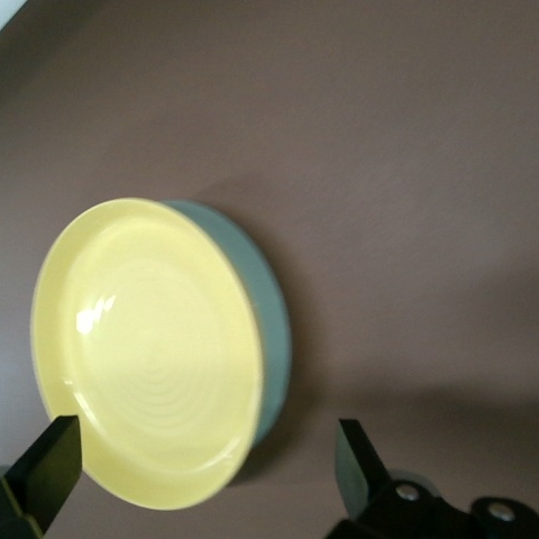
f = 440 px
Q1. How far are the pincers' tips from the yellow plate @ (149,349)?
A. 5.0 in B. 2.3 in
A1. A

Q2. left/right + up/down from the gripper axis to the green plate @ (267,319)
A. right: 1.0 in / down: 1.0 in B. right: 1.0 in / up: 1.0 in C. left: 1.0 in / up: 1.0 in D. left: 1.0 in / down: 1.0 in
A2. B

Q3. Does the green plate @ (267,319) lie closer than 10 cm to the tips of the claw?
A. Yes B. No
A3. A

